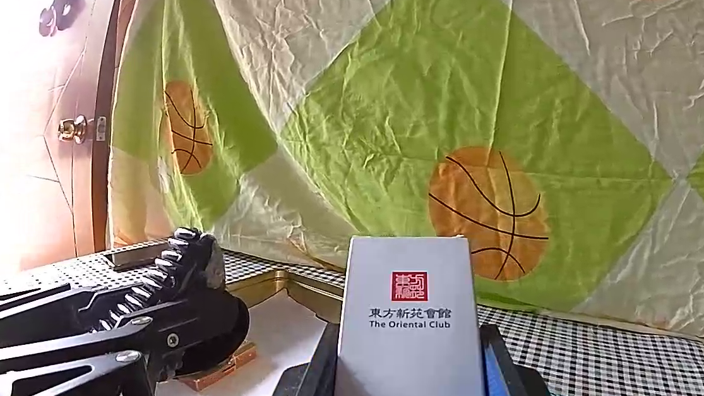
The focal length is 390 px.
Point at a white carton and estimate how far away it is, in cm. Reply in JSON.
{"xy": [409, 384], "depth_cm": 9.8}
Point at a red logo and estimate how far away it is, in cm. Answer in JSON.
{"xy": [405, 285], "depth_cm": 11.8}
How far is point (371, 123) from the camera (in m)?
0.48
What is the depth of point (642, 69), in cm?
38.2
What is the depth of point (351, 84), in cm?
48.0
